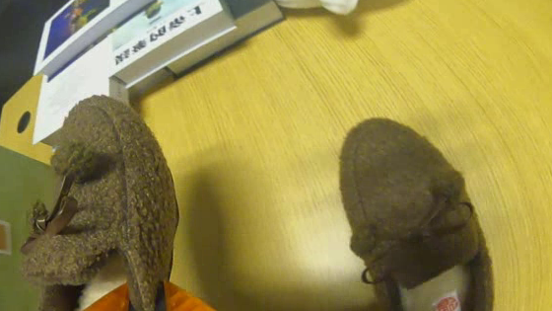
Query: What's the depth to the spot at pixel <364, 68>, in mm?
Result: 304
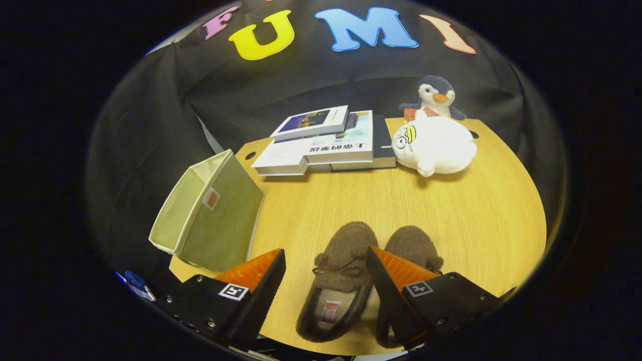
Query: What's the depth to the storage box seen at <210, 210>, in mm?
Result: 228
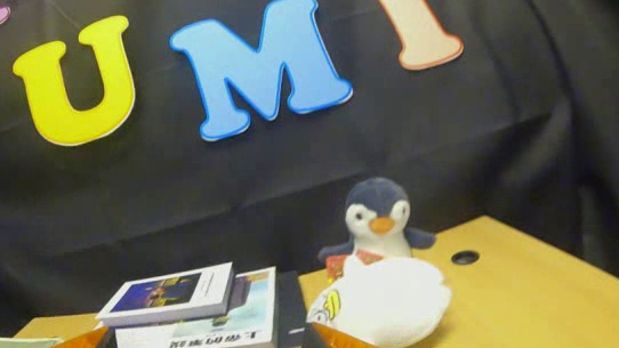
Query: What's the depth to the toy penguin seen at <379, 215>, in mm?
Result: 555
